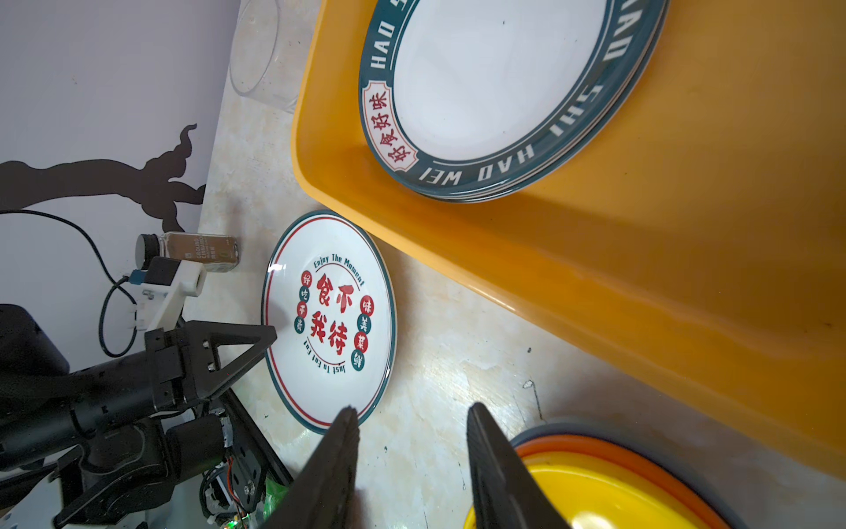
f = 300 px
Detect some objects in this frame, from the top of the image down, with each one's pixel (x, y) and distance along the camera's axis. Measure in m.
- clear glass cup: [272, 39]; 0.240 m
- white plate: [460, 100]; 0.206 m
- white plate: [328, 297]; 0.303 m
- yellow bowl: [589, 492]; 0.117 m

